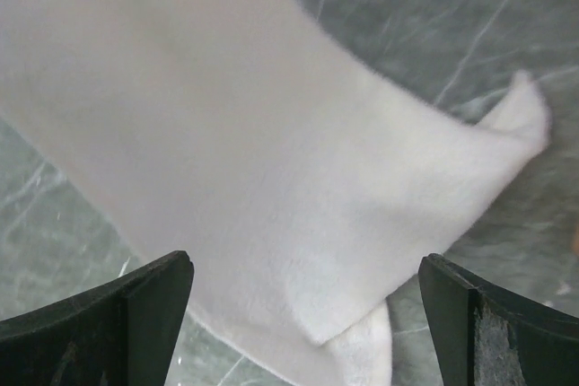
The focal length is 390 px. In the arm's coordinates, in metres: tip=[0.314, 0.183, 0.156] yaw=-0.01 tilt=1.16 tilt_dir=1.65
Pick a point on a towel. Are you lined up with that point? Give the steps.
Towel: at (255, 157)
Where the gripper would land, going straight down: (354, 292)
Offset right in the picture ≈ -0.077 m
Offset up in the picture ≈ 0.110 m
Picture right, in the arm's axes = (cos(yaw), sin(yaw)) = (cos(-0.01), sin(-0.01)) = (1.000, -0.010)
Picture up, in the arm's axes = (-sin(yaw), cos(yaw)) = (0.010, 1.000)
Move = offset right · picture right + offset up · picture up = -0.077 · (1.000, -0.010) + 0.110 · (0.010, 1.000) = (-0.076, 0.111) m
Goal = tip + move = (0.314, 0.183) + (-0.076, 0.111) = (0.238, 0.294) m
Length of the move = √((-0.076)² + 0.111²) = 0.135 m
Lined up (within 0.02 m)? 0.135 ≥ 0.02, so no
